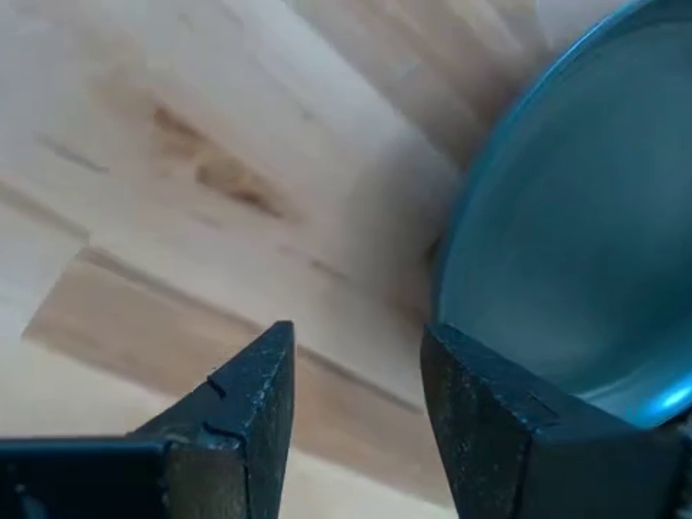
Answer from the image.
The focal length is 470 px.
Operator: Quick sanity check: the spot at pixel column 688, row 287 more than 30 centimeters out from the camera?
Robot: no
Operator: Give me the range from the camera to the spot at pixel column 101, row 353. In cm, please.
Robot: around 15.7 centimeters
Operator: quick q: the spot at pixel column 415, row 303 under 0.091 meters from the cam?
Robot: no
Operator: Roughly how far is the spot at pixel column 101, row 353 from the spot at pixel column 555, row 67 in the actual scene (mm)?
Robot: around 175 millimeters
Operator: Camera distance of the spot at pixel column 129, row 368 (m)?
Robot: around 0.163 meters
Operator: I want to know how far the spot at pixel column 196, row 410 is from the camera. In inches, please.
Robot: around 2.5 inches
